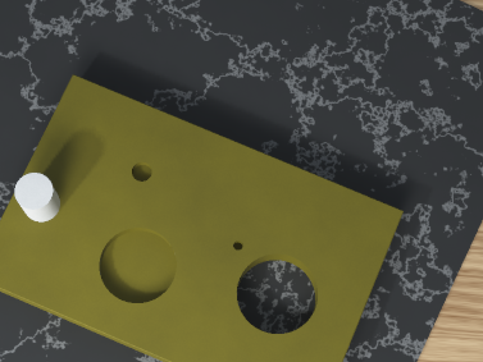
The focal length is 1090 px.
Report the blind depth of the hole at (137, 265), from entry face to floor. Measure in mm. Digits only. 8
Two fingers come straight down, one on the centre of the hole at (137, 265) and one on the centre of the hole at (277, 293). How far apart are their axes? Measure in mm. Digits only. 79
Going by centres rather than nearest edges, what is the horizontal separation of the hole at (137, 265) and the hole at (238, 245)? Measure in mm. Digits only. 57
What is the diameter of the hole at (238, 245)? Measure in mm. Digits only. 5
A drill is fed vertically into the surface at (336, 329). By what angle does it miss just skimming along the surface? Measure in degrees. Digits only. 90
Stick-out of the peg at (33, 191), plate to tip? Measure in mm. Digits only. 28
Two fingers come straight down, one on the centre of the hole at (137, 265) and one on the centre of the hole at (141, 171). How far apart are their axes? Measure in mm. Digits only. 54
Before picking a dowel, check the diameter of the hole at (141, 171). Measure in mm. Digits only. 11
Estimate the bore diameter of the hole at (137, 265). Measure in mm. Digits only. 43
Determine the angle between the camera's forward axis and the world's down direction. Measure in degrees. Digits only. 16
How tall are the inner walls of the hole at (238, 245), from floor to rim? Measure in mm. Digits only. 5
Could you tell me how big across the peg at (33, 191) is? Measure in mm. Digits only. 21
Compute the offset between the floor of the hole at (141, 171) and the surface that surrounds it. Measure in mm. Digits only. 5
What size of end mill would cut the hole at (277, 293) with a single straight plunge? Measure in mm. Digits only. 45
